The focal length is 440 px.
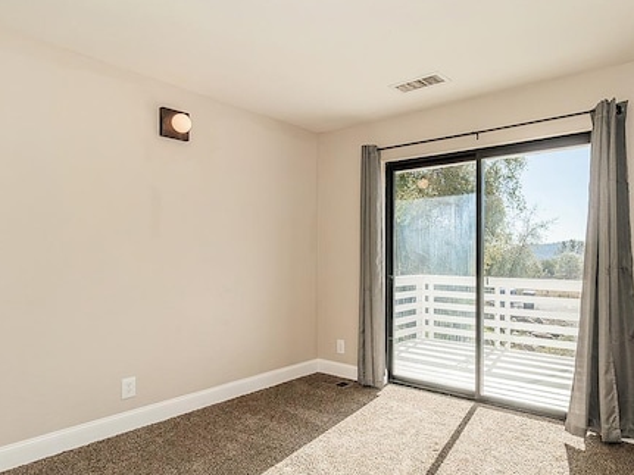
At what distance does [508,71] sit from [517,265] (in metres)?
1.40

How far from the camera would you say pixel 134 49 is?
2.88 m

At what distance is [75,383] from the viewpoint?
2895mm

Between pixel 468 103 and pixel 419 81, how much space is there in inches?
21.7

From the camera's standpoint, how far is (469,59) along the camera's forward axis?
2717mm

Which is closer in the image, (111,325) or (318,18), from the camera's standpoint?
(318,18)

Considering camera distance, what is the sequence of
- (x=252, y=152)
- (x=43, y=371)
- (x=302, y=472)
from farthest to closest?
(x=252, y=152) → (x=43, y=371) → (x=302, y=472)

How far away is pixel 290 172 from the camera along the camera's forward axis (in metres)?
4.24

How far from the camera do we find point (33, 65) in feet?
9.20

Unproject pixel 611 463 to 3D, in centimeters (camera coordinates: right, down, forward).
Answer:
(163, 126, 221)

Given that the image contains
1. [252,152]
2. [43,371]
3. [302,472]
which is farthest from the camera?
[252,152]

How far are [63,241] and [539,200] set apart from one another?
125 inches

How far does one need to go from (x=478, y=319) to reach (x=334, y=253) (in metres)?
1.56

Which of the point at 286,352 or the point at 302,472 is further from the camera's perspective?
the point at 286,352

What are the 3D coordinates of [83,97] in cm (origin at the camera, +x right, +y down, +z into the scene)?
(-141, -85, 298)

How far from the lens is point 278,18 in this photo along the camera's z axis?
2406mm

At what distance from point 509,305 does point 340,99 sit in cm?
209

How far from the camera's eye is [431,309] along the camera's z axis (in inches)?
148

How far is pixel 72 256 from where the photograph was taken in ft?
9.55

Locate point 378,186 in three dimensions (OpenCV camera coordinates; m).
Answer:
(0.56, -0.46, 3.92)

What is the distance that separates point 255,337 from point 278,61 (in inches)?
88.1

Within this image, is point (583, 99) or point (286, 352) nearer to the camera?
point (583, 99)

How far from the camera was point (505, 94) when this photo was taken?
10.5 ft
